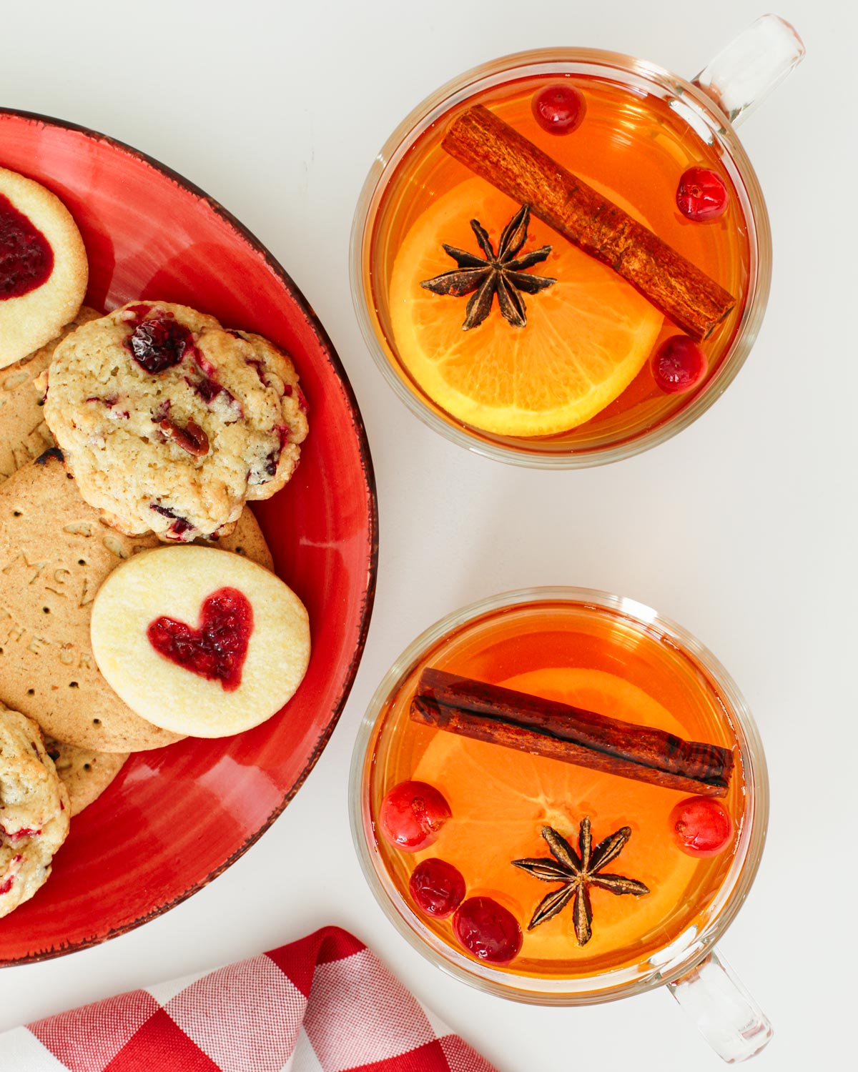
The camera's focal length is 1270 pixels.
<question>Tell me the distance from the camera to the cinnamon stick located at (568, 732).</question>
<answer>304 millimeters.</answer>
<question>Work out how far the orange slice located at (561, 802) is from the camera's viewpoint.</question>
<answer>307 millimeters.</answer>
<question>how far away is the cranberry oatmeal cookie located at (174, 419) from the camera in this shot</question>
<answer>305 millimeters.</answer>
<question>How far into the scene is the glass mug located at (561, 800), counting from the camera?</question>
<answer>307 millimeters.</answer>
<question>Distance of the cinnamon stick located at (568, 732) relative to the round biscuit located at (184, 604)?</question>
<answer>99 millimeters.</answer>
